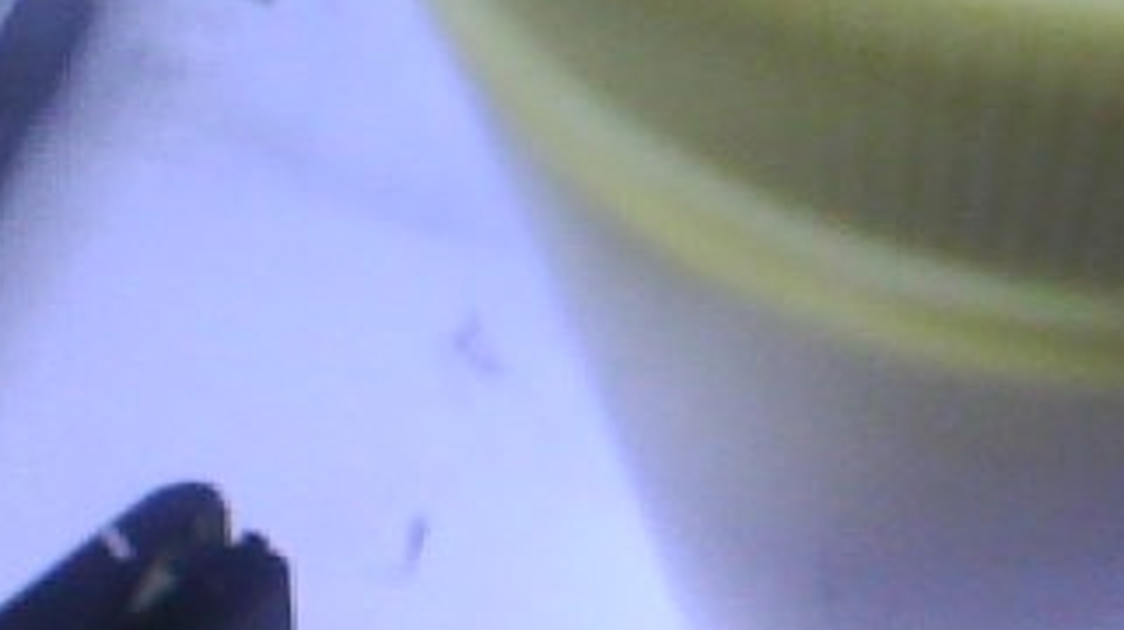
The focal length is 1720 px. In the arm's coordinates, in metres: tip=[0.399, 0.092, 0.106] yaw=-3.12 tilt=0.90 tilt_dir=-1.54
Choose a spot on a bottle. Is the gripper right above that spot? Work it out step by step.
Bottle: pixel (1094, 26)
Where the gripper would land: (846, 597)
Gap right in the picture ≈ 0.010 m
Gap up in the picture ≈ 0.004 m
Picture right, in the arm's axes = (cos(yaw), sin(yaw)) = (cos(-3.12), sin(-3.12)) = (-1.000, -0.022)
Picture up, in the arm's axes = (-sin(yaw), cos(yaw)) = (0.022, -1.000)
Move = gap right × picture right + gap up × picture up = 0.010 × (-1.000, -0.022) + 0.004 × (0.022, -1.000) = (-0.010, -0.004) m
New position = tip + move = (0.399, 0.092) + (-0.010, -0.004) = (0.389, 0.088) m
Length of the move = √((-0.010)² + (-0.004)²) = 0.011 m
Lined up (within 0.02 m)? 0.011 < 0.02, so yes
